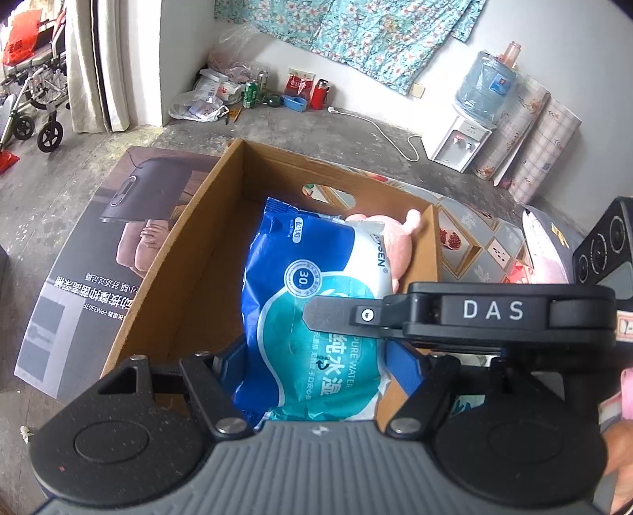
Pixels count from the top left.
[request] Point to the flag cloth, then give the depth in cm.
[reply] not in the image
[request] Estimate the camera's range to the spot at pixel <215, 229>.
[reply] ~35.9 cm
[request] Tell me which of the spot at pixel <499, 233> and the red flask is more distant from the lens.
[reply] the red flask
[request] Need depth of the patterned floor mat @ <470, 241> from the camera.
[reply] ~54.1 cm
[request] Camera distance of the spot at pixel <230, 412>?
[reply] ~6.5 cm
